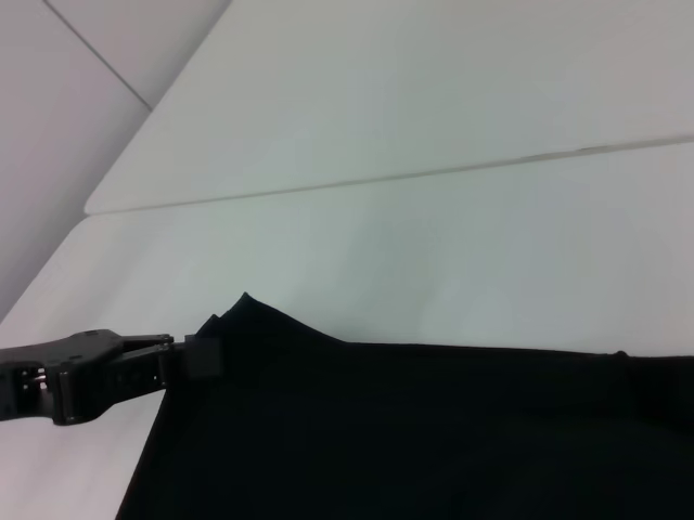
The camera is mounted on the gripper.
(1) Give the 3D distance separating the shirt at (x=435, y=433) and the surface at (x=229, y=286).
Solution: Looks like 22.9 centimetres.
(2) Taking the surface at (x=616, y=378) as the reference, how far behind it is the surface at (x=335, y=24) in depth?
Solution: Something like 41.0 centimetres.
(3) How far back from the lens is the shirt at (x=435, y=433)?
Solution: I'd estimate 29.2 centimetres.
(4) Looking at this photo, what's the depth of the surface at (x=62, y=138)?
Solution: Roughly 79.2 centimetres from the viewpoint.
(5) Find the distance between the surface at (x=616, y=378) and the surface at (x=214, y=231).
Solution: That's roughly 36.3 centimetres.
